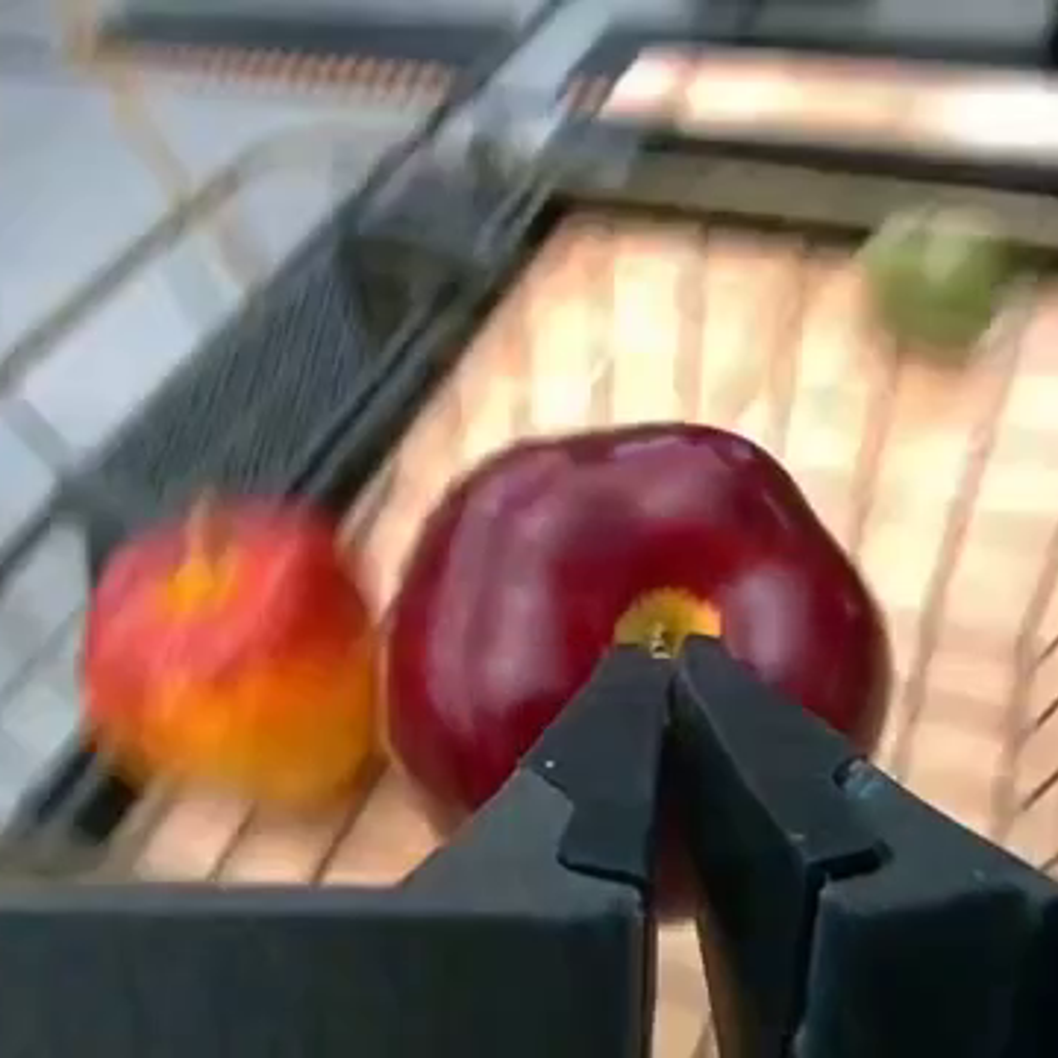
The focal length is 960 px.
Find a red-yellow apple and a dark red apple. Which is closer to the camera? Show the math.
Red-yellow apple: pixel (230, 648), depth: about 22.5 cm
Dark red apple: pixel (627, 601), depth: about 11.4 cm
Depths: 11.4 < 22.5
Closer to the camera: dark red apple
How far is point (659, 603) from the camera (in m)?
0.114
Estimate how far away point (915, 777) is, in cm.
26.5
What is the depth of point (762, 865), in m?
0.071
